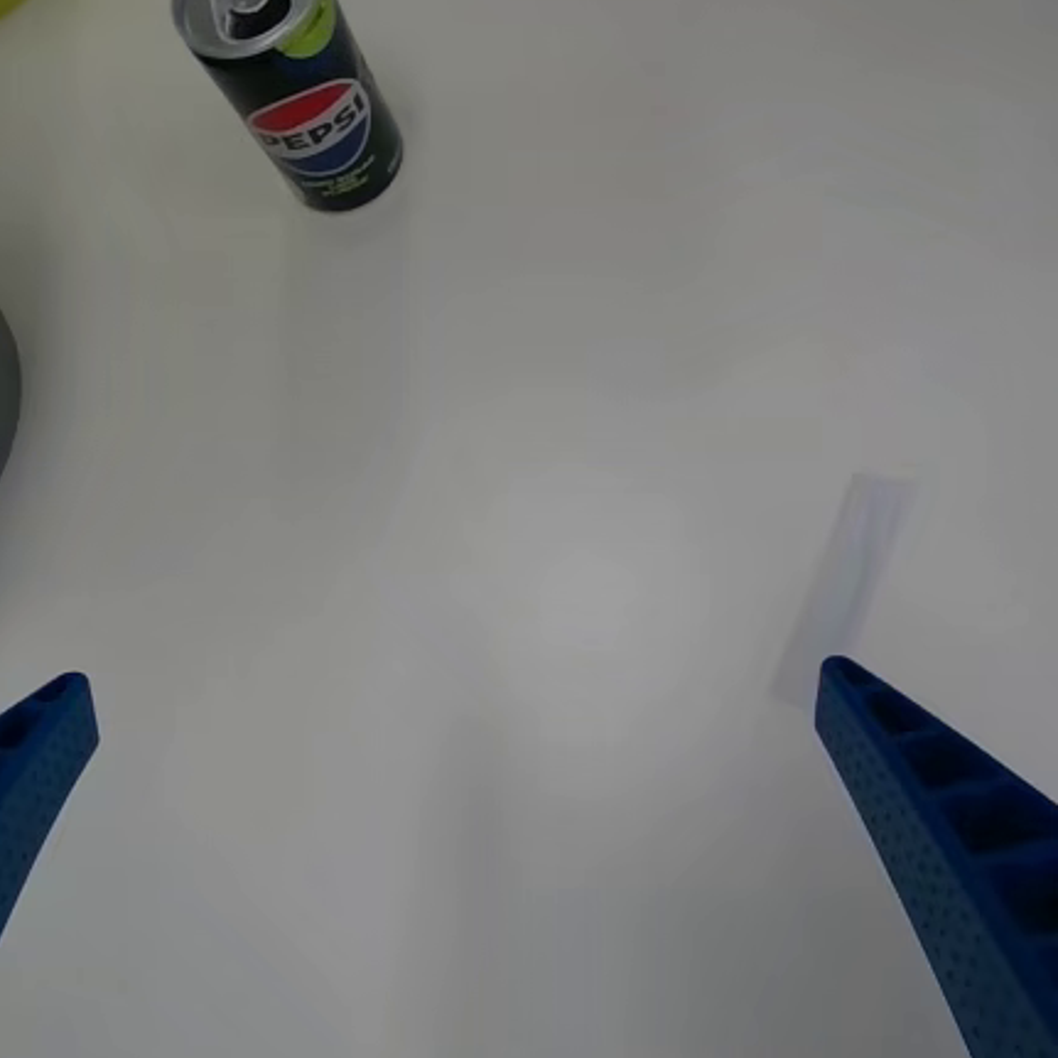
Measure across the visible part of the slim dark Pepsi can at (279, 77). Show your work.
True size ≈ 4.8 cm
Edges: (230, 102), (355, 40)
Size in pixels = sqrt((355 - 230)^2 + (102 - 40)^2) = 140 px
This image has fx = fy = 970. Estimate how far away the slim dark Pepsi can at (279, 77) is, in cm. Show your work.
Depth = focal length * true size / size in pixels = 970 * 4.8 / 140 = 33.3 cm
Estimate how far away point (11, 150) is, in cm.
45.0
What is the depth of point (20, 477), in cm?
39.6
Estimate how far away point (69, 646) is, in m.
0.370
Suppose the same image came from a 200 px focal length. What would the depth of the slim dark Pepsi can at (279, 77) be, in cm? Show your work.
Depth = focal length * true size / size in pixels = 200 * 4.8 / 140 = 6.9 cm
